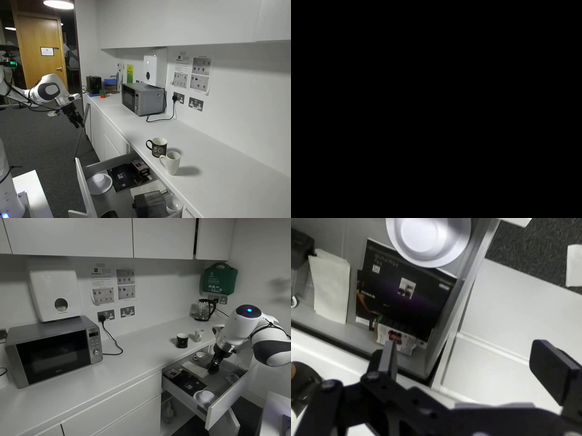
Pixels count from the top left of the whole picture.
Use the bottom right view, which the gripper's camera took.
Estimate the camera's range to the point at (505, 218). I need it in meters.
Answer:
0.304 meters.
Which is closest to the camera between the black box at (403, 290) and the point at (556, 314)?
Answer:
The black box at (403, 290).
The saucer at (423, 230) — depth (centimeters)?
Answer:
41.9 centimeters.
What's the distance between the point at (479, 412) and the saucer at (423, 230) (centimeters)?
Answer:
38.7 centimeters.
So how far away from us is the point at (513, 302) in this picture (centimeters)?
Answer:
89.6 centimeters.
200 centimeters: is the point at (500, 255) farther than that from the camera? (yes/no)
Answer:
No.
